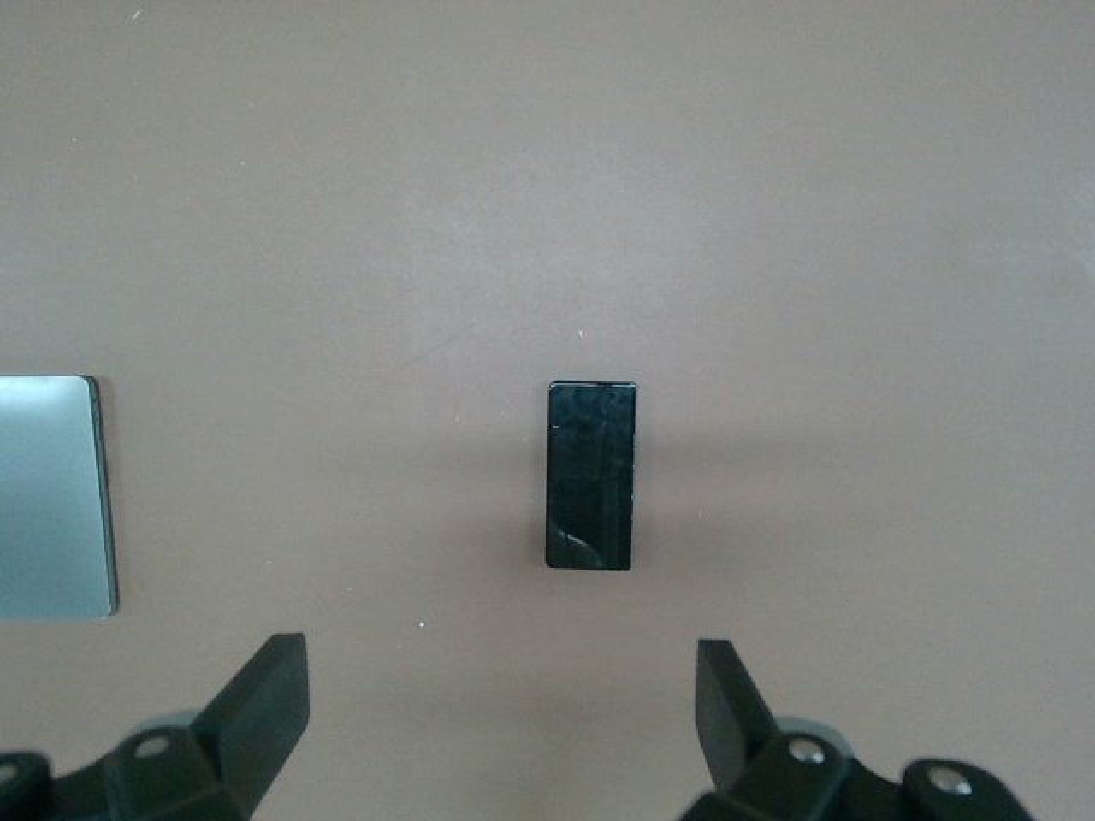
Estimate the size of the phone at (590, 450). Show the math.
True size ≈ 15.6 cm
Opposite edges: (589, 568), (592, 381)
Size in the image = √((592 - 589)² + (568 - 381)²) = 187 px
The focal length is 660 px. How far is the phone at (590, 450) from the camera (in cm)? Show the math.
Depth = focal length × true size / size in the image = 660 × 15.6 / 187 = 55.1 cm
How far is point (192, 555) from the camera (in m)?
0.57
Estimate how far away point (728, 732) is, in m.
0.12
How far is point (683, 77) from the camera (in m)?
0.51
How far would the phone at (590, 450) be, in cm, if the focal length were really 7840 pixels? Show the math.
Depth = focal length × true size / size in the image = 7840 × 15.6 / 187 = 654.0 cm
